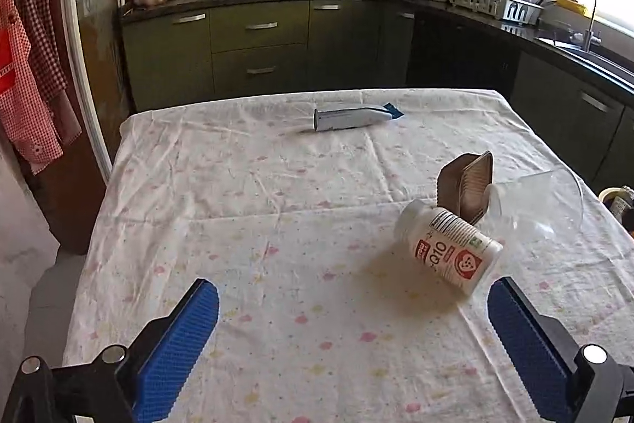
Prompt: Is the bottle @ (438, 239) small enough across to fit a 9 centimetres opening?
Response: yes

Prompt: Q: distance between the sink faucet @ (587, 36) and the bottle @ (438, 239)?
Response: 132.7 centimetres

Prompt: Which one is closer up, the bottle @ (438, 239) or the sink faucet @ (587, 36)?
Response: the bottle

